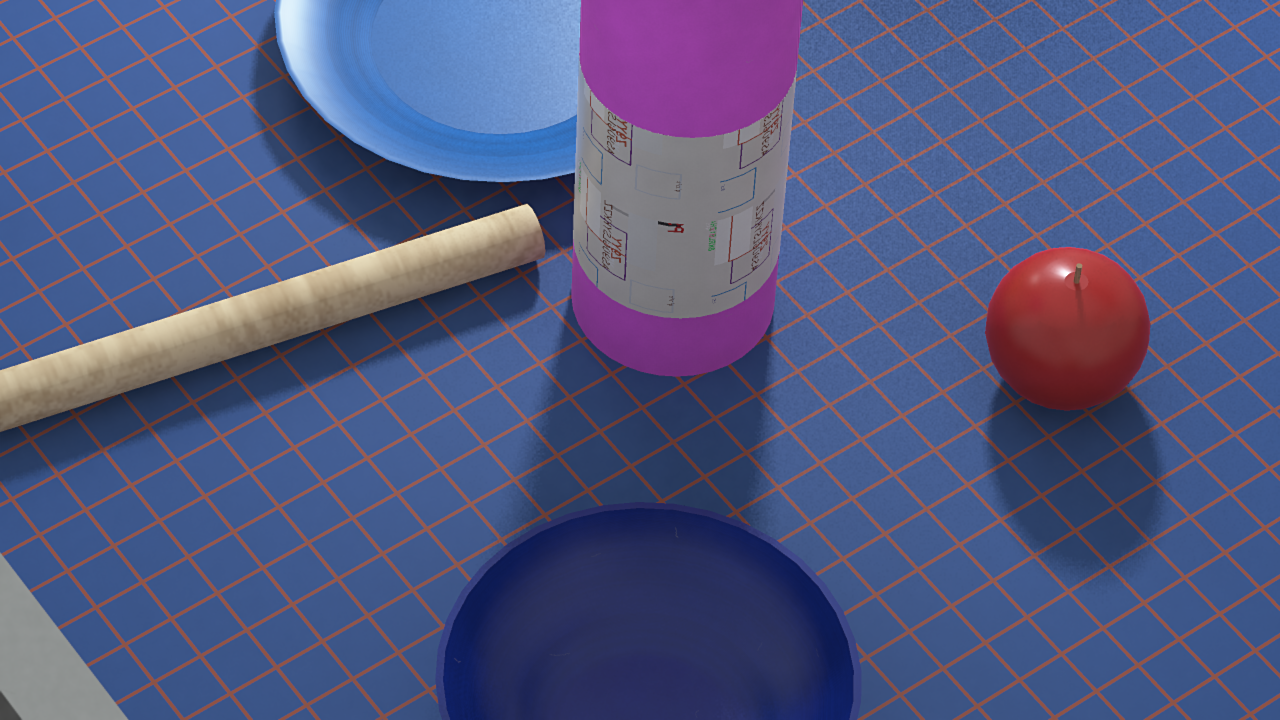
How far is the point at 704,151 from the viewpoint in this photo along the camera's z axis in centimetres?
164.6

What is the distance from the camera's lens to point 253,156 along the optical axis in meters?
1.828

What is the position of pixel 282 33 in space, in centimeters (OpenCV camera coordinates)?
(-15.9, -14.6, 184.4)

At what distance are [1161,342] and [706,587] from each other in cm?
24.6

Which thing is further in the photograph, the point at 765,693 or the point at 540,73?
the point at 540,73

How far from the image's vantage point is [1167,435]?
175.0 centimetres

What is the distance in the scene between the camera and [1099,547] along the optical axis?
171.3 cm

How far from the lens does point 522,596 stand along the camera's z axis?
1.660m

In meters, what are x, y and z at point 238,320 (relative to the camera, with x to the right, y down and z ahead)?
(-0.169, -0.017, 1.741)

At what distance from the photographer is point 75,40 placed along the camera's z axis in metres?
1.867

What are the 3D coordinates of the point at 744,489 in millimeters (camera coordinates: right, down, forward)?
(44, 54, 1725)

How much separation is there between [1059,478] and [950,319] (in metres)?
0.094

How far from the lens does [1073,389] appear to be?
67.70 inches

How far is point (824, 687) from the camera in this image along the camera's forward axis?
163.8 cm

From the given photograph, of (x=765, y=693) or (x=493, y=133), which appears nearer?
(x=765, y=693)

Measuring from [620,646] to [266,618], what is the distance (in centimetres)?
14.4

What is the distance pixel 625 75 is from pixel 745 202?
0.297 ft

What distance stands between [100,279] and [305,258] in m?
0.089

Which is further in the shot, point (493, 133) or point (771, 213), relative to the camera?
point (493, 133)

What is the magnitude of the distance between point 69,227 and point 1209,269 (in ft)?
1.632

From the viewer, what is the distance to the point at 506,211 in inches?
70.20
